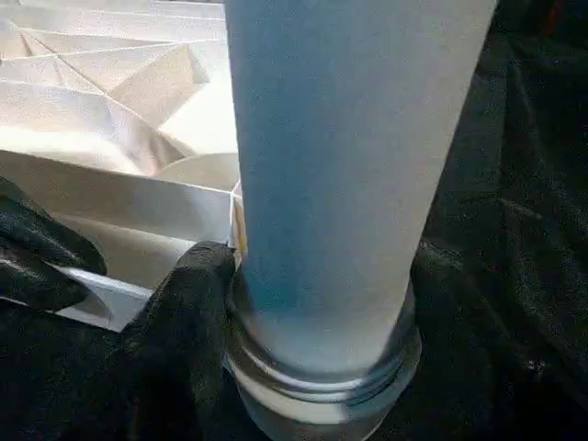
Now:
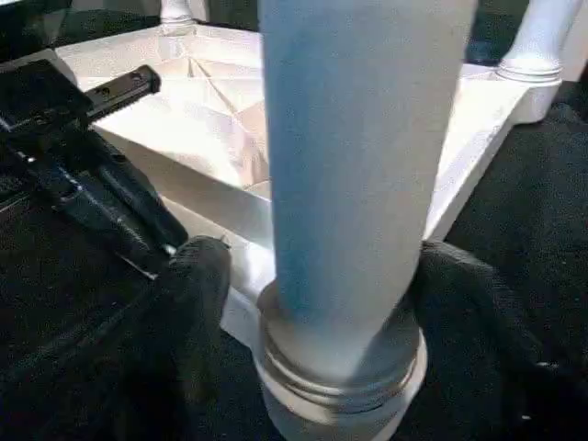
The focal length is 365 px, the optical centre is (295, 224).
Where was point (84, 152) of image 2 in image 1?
out of view
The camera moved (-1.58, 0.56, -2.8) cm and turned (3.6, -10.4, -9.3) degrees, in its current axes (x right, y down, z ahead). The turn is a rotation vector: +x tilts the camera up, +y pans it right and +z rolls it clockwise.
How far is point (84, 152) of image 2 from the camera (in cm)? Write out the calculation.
Same point in image 1: out of view, so can't triangulate
Depth ≈ 18.2 cm
